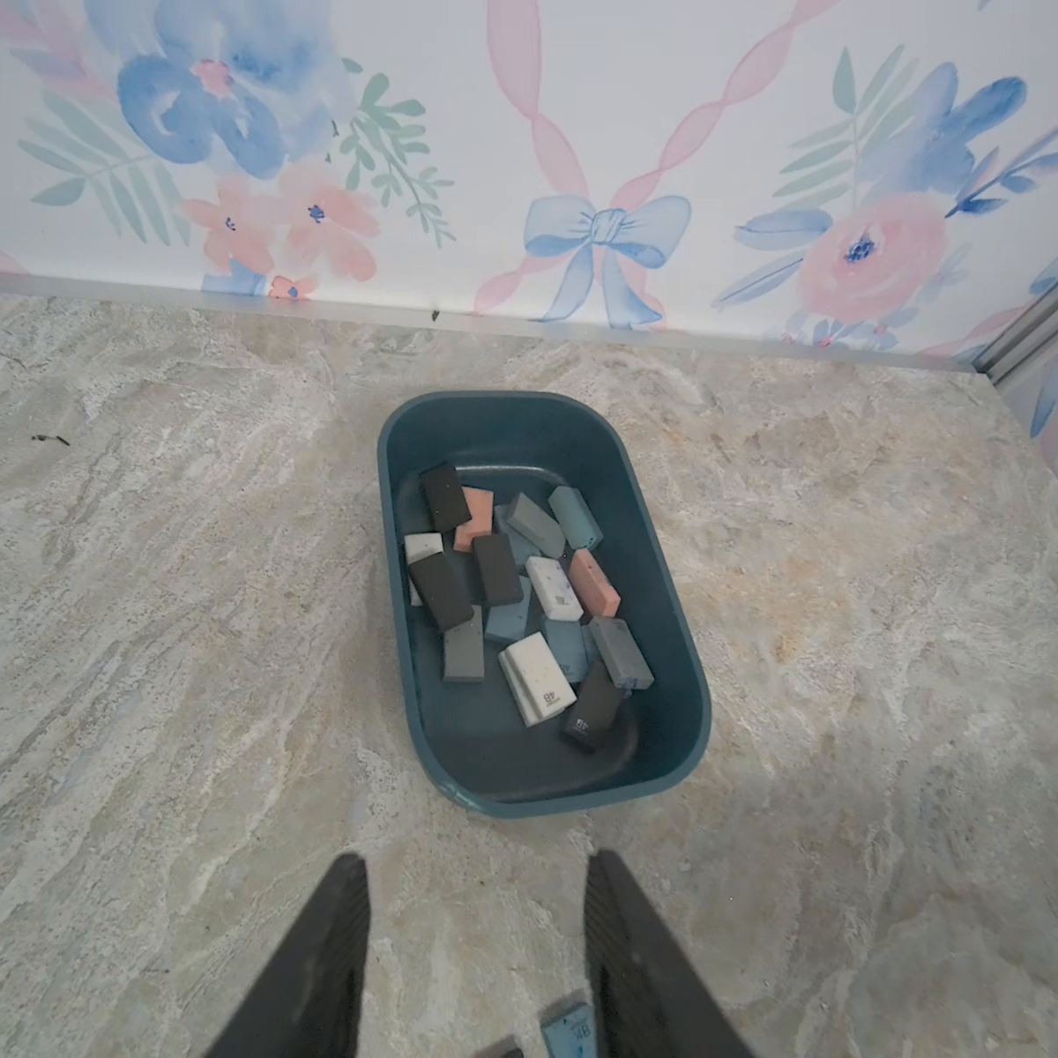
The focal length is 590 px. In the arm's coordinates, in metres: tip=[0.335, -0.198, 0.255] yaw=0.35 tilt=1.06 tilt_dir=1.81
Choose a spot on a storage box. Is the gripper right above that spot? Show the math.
Storage box: at (667, 608)
Spot straight below the gripper: (383, 929)
Error right in the picture ≈ 0.149 m
Error up in the picture ≈ 0.149 m
Picture right, in the arm's axes = (cos(yaw), sin(yaw)) = (cos(0.35), sin(0.35)) = (0.939, 0.343)
Picture up, in the arm's axes = (-sin(yaw), cos(yaw)) = (-0.343, 0.939)
Move = error right * picture right + error up * picture up = 0.149 * (0.939, 0.343) + 0.149 * (-0.343, 0.939) = (0.089, 0.191) m
Target = tip + move = (0.335, -0.198) + (0.089, 0.191) = (0.424, -0.007) m
Length of the move = sqrt(0.089^2 + 0.191^2) = 0.211 m
Lined up (within 0.02 m)? 0.211 >= 0.02, so no
